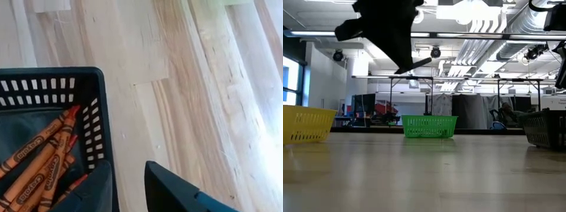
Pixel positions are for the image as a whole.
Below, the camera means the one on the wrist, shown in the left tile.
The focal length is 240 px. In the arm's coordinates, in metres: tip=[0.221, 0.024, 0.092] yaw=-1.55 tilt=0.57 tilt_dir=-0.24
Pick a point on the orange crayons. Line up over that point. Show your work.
Orange crayons: at (28, 178)
Going straight down, the gripper lands at: (101, 173)
Error right in the picture ≈ -0.060 m
Error up in the picture ≈ -0.005 m
Picture right, in the arm's axes = (cos(yaw), sin(yaw)) = (cos(-1.55), sin(-1.55)) = (0.021, -1.000)
Picture up, in the arm's axes = (-sin(yaw), cos(yaw)) = (1.000, 0.021)
Move = error right * picture right + error up * picture up = -0.060 * (0.021, -1.000) + (-0.005) * (1.000, 0.021) = (-0.006, 0.060) m
Goal = tip + move = (0.221, 0.024) + (-0.006, 0.060) = (0.215, 0.084) m
Distance to move = sqrt((-0.006)^2 + 0.060^2) = 0.060 m
Already lined up (within 0.02 m)? 0.060 >= 0.02, so no
